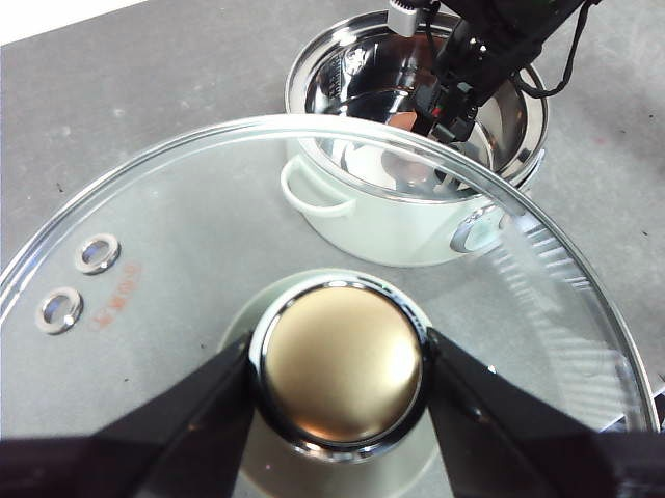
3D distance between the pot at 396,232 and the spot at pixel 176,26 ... 19.8 in.
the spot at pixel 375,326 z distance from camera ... 4.4 in.
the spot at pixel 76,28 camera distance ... 26.8 in.
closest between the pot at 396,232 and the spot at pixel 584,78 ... The pot at 396,232.
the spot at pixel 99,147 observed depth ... 22.6 in.
